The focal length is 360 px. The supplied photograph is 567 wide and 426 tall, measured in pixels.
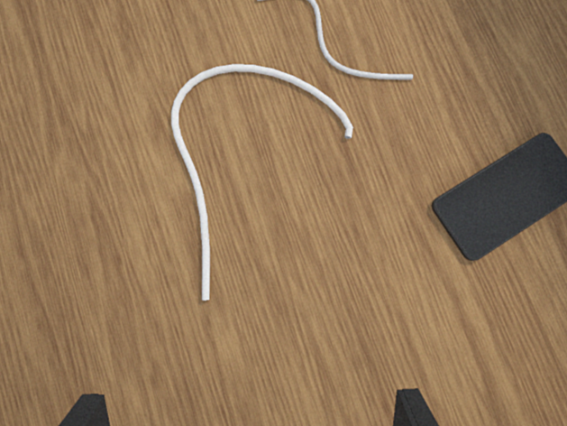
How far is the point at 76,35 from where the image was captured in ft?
1.263

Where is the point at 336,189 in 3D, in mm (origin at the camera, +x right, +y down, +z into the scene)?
(53, -23, 362)

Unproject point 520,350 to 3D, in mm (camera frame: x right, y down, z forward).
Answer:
(224, 130, 337)

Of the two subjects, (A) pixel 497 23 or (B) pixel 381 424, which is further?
(A) pixel 497 23

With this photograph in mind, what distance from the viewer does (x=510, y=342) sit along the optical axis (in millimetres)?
338

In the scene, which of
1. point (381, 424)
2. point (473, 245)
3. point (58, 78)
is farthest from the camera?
point (58, 78)

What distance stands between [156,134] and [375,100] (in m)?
0.226

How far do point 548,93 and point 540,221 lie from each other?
0.457 feet

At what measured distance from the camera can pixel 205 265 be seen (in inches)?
13.32

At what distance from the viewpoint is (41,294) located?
33.7cm

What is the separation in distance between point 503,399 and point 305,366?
0.186 metres

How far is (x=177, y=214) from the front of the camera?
353mm

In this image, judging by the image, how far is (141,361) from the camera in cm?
32.8

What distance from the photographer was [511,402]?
0.329 metres

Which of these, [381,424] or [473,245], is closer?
[381,424]

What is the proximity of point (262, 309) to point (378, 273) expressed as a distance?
115 mm

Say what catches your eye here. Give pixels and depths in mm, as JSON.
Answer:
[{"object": "phone", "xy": [507, 196], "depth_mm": 356}]

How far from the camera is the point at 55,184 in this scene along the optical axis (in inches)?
14.01
